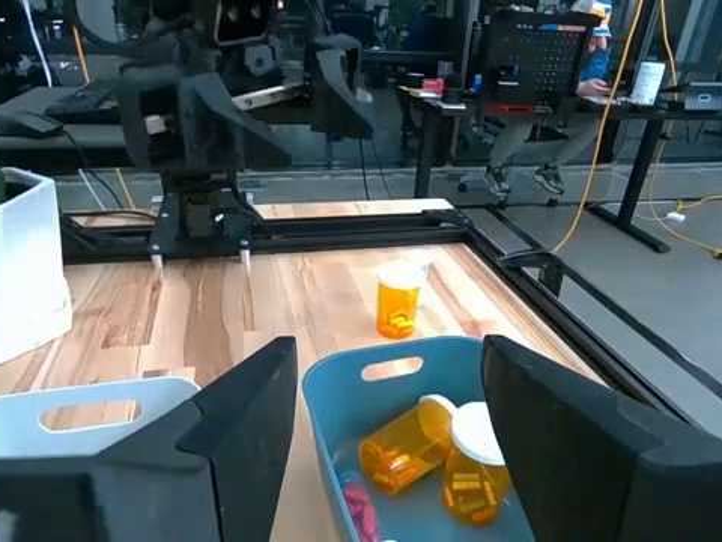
Of point (703, 347) and point (233, 216), which lies nearer to the camera?
Comparing how far point (703, 347) and point (233, 216) are from the camera, the nearer is point (233, 216).
Of point (518, 244) and point (686, 73), which lies nearer to the camera?
Comparing how far point (518, 244) and point (686, 73) are from the camera, the nearer is point (518, 244).
Of point (531, 119) and point (456, 202), which lies nearer to the camera?
Comparing how far point (531, 119) and point (456, 202) are from the camera, the nearer is point (531, 119).
What distance is there between point (172, 383) and point (518, 244) (centimeters)? A rough figure will do.
In the real scene, point (172, 383) and point (518, 244) are separated by 284 cm, point to point.
i need the depth for point (172, 383)
(in centimeters) A rough figure will do.
From the lens, point (172, 383) is about 30 cm away.
